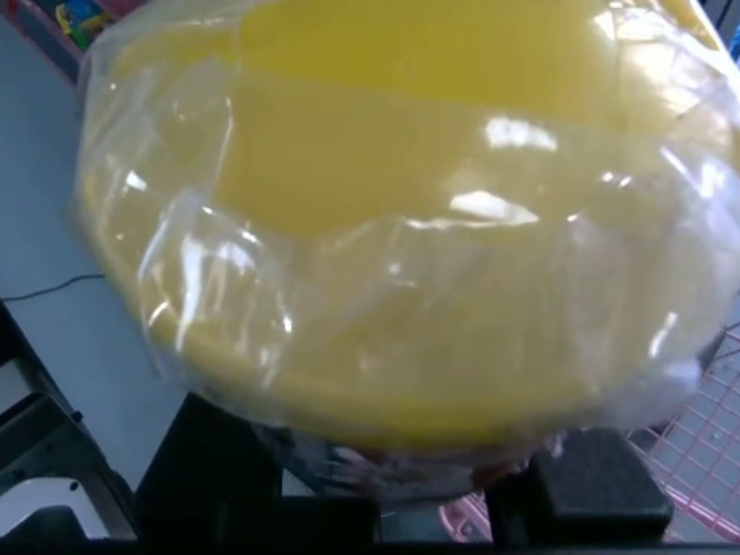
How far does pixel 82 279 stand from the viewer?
1.454 metres

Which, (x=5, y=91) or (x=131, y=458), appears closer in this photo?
(x=131, y=458)

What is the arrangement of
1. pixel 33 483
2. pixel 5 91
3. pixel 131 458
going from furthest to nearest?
1. pixel 5 91
2. pixel 131 458
3. pixel 33 483

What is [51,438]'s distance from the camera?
423 millimetres

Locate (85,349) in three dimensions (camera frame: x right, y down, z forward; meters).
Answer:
(-0.791, 0.199, 1.344)

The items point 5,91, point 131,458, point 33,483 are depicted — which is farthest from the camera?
point 5,91

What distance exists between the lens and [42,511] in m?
0.384

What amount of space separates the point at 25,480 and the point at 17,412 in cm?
6.0

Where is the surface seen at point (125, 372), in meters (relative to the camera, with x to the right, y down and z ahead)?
(-0.650, 0.252, 1.295)

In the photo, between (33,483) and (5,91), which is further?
(5,91)

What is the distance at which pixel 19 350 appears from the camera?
464 millimetres

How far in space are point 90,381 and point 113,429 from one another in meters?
0.161

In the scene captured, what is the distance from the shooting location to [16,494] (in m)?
0.391

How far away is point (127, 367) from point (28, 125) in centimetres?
117.6

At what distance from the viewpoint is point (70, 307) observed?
4.635ft

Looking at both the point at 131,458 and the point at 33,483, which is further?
the point at 131,458

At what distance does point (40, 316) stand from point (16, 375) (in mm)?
1171

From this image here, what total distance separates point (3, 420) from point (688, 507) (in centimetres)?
88.9

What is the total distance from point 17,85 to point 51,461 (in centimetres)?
217.8

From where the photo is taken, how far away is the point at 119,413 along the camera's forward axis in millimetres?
1246

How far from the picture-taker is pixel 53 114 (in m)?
1.827

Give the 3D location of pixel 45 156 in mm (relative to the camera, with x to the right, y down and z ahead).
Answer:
(-1170, -437, 1727)

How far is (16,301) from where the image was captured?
1.460 meters
